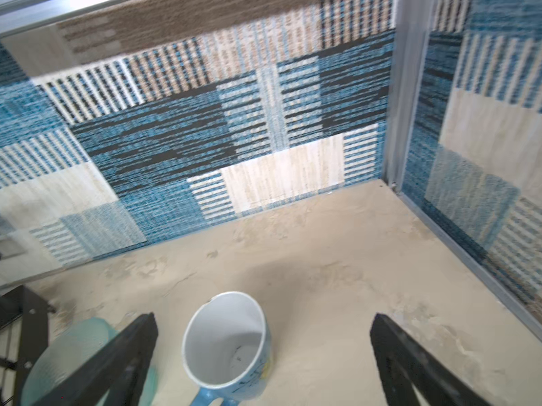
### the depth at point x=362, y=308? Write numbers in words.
thirty-two centimetres

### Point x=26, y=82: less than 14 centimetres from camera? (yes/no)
no

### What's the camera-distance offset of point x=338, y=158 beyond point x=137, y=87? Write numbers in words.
fourteen centimetres

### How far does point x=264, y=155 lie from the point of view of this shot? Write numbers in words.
forty-six centimetres

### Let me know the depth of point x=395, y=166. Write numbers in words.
forty-eight centimetres

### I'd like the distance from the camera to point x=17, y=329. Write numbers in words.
thirty-nine centimetres

